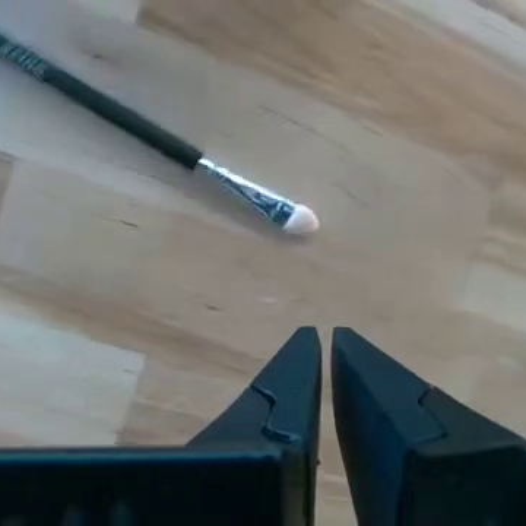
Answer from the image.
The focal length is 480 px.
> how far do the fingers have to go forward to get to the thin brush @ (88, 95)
4.0 centimeters.
